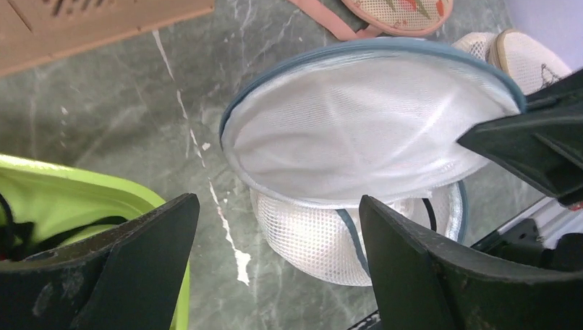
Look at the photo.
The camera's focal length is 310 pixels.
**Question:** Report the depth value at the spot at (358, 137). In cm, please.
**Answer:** Approximately 15.2 centimetres

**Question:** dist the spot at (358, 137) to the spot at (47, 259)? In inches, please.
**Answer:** Approximately 4.9 inches

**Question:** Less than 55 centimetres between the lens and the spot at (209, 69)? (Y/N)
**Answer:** Y

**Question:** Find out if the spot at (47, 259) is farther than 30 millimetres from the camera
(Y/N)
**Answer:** Y

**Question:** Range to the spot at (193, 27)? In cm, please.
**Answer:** Approximately 33.4 centimetres

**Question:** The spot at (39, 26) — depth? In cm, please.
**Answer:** Approximately 23.5 centimetres

